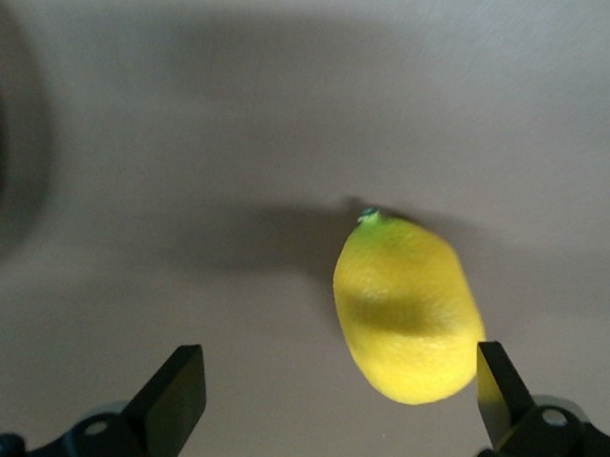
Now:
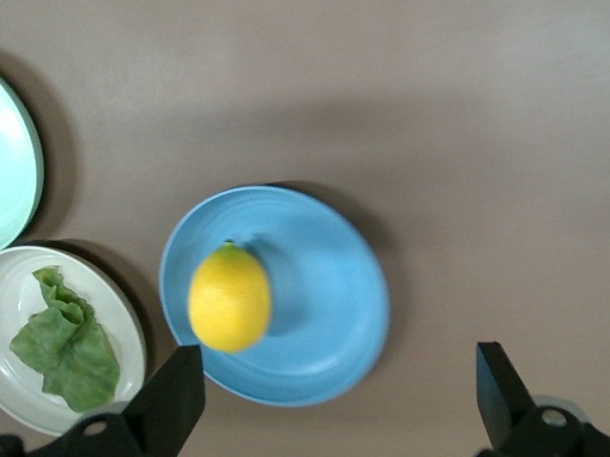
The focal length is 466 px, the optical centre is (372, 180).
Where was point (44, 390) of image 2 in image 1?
out of view
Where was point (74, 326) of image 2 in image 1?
out of view
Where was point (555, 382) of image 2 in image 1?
[277, 300]
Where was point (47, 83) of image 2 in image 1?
out of view
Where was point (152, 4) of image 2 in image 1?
out of view
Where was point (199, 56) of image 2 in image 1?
out of view
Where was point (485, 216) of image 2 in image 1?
out of view
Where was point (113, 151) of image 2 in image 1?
out of view
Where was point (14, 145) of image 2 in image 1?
out of view
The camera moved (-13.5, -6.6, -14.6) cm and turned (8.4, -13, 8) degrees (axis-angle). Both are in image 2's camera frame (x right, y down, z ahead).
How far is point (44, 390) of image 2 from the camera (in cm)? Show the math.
Match in image 1: out of view, so can't triangulate
Depth ≈ 46.0 cm
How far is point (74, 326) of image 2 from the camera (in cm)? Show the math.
Match in image 1: out of view, so can't triangulate
Depth ≈ 42.8 cm
